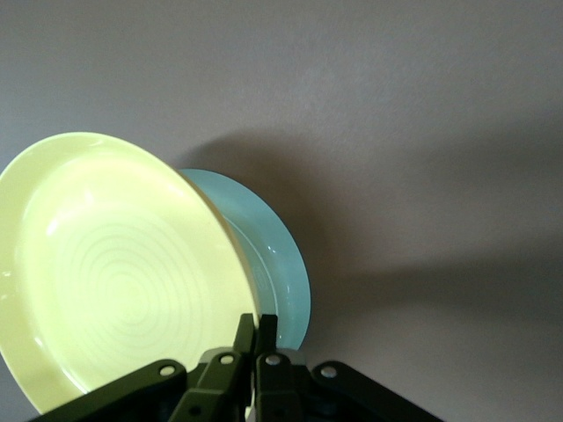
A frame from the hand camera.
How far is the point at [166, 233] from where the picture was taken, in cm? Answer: Roughly 18 centimetres.
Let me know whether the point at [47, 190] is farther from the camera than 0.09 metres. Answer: yes
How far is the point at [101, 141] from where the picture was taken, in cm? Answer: 17 centimetres.
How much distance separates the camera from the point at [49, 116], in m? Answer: 0.31 metres.
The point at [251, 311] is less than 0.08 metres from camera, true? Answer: no
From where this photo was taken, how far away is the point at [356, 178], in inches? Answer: 8 inches.
